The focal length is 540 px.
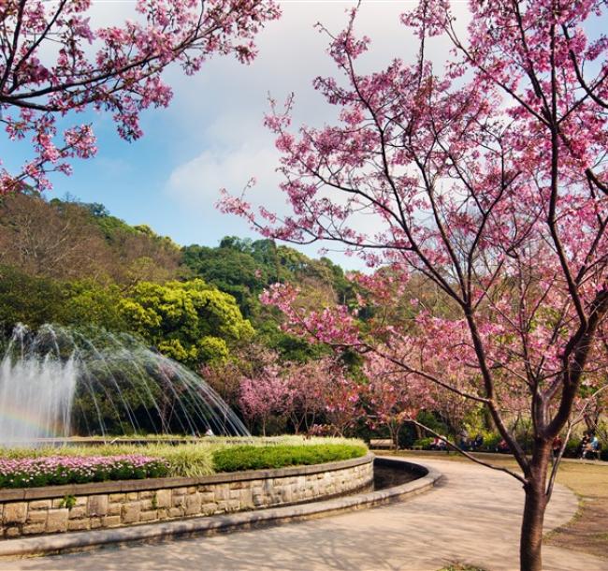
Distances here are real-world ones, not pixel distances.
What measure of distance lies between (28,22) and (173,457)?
23.6 ft

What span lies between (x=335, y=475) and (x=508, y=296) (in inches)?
239

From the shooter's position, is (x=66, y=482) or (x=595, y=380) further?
(x=595, y=380)

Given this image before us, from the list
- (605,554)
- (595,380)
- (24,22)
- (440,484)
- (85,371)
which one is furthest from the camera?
(85,371)

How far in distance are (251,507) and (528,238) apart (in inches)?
268

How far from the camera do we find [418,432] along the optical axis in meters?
30.5

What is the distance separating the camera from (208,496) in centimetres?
921

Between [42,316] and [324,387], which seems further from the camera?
[42,316]

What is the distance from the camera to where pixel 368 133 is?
19.3 feet

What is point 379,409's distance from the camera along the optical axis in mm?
6195

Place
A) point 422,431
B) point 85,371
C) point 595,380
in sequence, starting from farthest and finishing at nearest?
point 422,431 > point 85,371 > point 595,380

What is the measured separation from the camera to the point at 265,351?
3594 cm

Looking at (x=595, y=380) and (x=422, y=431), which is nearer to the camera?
(x=595, y=380)

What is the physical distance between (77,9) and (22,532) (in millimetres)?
6555

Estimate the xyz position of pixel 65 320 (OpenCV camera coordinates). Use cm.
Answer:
(-1164, 171, 2619)

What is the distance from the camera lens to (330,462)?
12.2m

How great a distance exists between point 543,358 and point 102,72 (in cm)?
457

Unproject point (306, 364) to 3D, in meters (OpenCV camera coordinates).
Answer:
(0.15, 5.18, 35.25)

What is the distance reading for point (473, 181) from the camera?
607 centimetres

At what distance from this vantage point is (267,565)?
240 inches

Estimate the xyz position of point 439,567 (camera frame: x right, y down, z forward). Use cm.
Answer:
(153, 320, 609)

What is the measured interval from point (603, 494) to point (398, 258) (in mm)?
8760

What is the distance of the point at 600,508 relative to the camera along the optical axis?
413 inches
